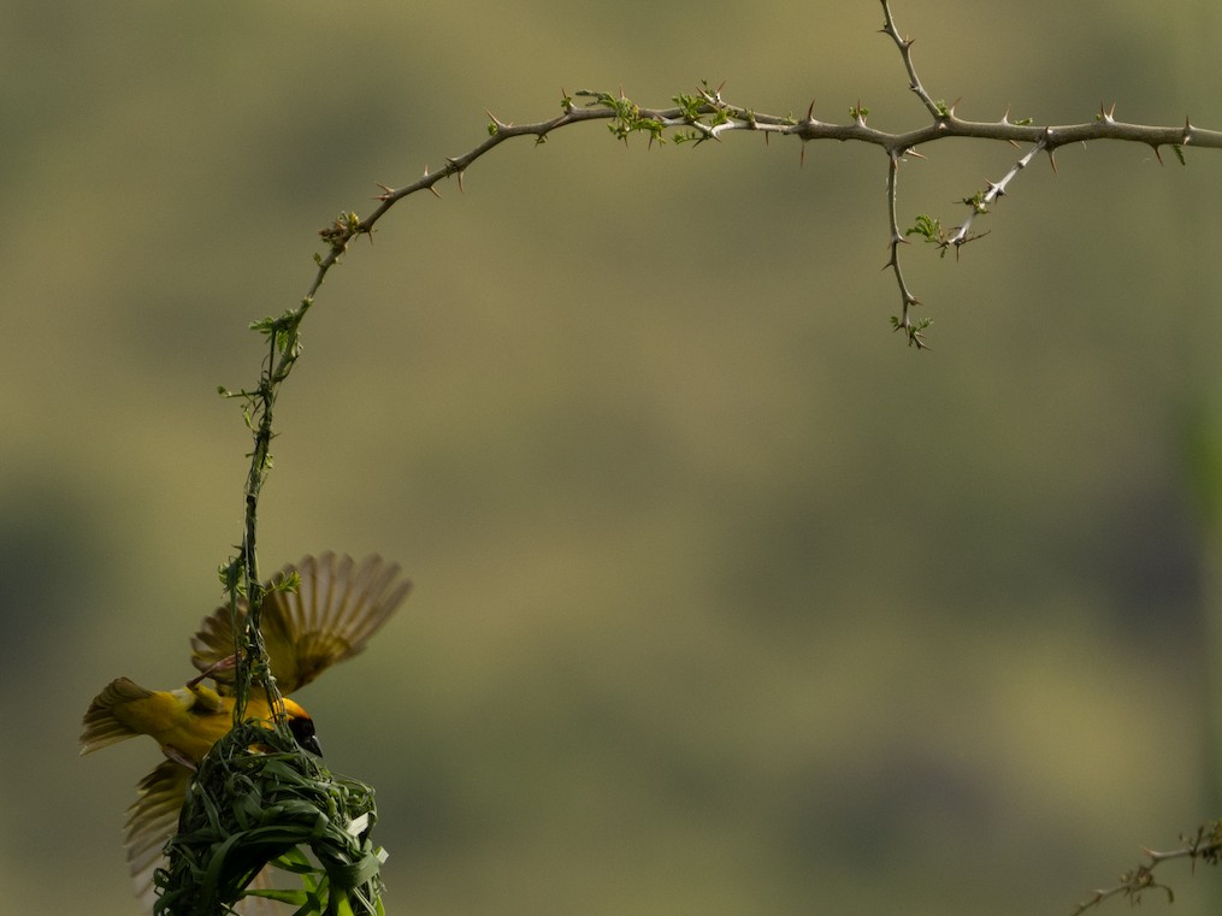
please estimate depth for the yellow weaver bird
A. 4.6 feet
B. 2.5 feet
-> A
what is distance of the woven grass nest to the camera
A. 3.9 feet
B. 0.9 feet
C. 1.4 feet
D. 2.4 feet
-> A
